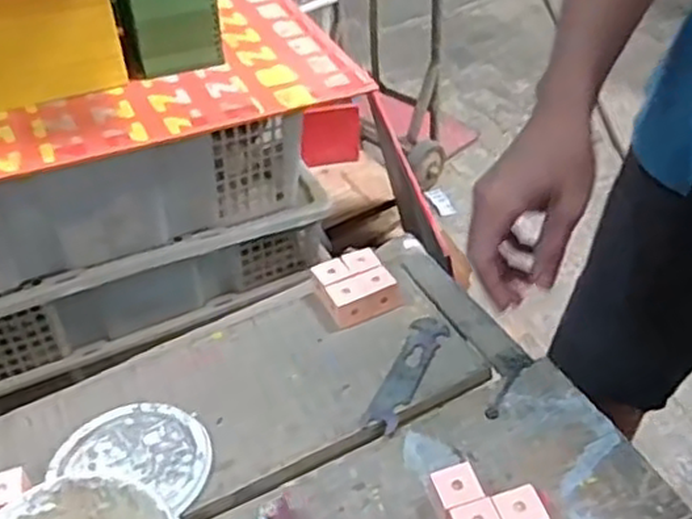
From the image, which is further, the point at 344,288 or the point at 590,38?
the point at 344,288

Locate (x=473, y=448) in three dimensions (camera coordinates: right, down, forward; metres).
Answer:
(0.101, 0.149, 0.602)

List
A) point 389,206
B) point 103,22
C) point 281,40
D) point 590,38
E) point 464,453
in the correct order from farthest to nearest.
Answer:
point 389,206, point 281,40, point 103,22, point 464,453, point 590,38

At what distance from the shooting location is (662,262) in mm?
696

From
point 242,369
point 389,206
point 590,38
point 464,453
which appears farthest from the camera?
point 389,206

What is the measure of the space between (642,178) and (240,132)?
42.9 centimetres

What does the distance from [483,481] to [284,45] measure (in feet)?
1.885

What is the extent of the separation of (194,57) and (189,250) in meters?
0.215

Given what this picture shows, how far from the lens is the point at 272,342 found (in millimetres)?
722

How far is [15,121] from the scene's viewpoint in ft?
2.609

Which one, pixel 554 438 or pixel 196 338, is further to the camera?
pixel 196 338

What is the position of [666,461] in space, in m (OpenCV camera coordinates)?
(0.559, 0.353, 1.318)

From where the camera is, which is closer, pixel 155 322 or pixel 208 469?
pixel 208 469

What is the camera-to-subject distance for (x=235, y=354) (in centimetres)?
71.4

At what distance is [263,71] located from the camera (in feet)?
2.869

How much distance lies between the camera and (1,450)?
64.5 centimetres

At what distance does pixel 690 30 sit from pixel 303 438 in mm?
454

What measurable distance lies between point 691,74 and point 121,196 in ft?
1.845

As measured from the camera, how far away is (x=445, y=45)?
265.8 centimetres

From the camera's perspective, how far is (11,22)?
0.777 m

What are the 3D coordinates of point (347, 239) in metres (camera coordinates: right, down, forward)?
(0.003, -0.035, 1.367)

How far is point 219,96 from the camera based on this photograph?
830mm

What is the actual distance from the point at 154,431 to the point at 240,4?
596 millimetres
